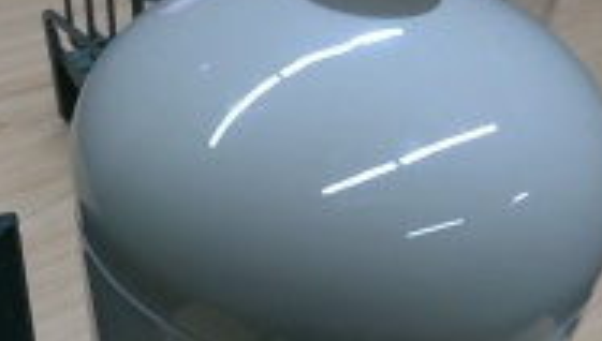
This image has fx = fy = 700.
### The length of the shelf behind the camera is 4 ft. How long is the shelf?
4 ft

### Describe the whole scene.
A large, shiny grey dome fills most of the view, with bright streaks of light reflected on it. Behind it is a light wood-look surface. A black barred or rack-like object is at the upper left, and part of another dark object shows at the left edge.

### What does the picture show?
A close-up of a glossy grey domed object on a light wood-look surface, with dark items at the left.

### Work out how far the spot at pixel column 101, row 149 is from the camera's viewpoint. In cm, please. No need to be exact. Answer in a sentence.
I'd say 7 centimetres.

### Distance from camera to the domed container at column 349, row 291: does it exceed 4 centimetres?
yes

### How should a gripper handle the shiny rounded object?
Gently and firmly; its surface looks slick.

### Tell which is farther away: the spot at pixel column 17, row 336 or the spot at pixel column 333, row 326. Answer in a sentence.
The spot at pixel column 17, row 336 is further away.

### How long would a straight line from the domed container at column 349, row 291 to the spot at pixel column 101, row 149 be (cm)? No need to be exact. Tell me briefly.
3 centimetres

